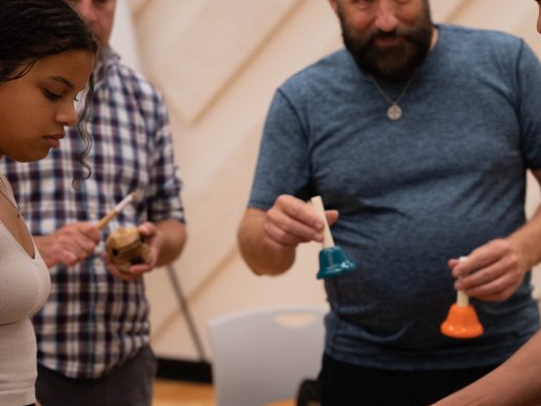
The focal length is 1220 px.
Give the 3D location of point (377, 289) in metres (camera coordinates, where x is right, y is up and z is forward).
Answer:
(0.21, -0.17, 2.34)

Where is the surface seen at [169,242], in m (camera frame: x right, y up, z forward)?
(-0.21, -0.08, 2.63)

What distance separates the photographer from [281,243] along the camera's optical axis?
227 centimetres

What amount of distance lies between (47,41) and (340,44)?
3630 mm

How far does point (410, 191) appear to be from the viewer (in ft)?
7.77

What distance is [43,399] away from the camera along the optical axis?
2.45 metres

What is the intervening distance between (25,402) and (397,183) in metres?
0.94

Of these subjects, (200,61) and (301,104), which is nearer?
(301,104)

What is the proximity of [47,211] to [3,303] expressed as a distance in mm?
890

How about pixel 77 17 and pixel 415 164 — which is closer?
pixel 77 17

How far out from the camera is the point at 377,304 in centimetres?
235

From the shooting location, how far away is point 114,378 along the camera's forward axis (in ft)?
8.34

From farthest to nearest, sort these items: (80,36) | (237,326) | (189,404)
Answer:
(189,404) → (237,326) → (80,36)

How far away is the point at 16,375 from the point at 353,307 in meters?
0.87

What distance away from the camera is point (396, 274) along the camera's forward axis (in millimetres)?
2333

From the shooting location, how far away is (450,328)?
218 centimetres

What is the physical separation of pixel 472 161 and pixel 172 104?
11.3 feet

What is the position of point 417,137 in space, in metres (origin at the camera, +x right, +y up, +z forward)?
(0.29, 0.13, 2.37)

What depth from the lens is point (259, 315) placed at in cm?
325

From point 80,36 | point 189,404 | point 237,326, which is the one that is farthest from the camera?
point 189,404

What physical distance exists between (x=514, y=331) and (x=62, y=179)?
3.13ft

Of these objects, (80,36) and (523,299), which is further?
(523,299)

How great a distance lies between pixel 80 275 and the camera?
251cm
